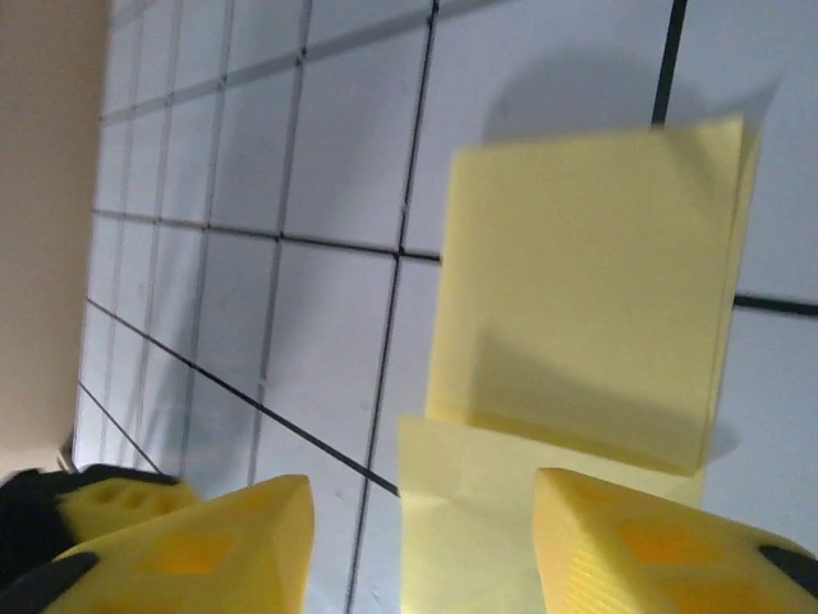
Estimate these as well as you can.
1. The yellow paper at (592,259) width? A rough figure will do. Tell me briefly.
In reality, the yellow paper at (592,259) is 10 cm wide.
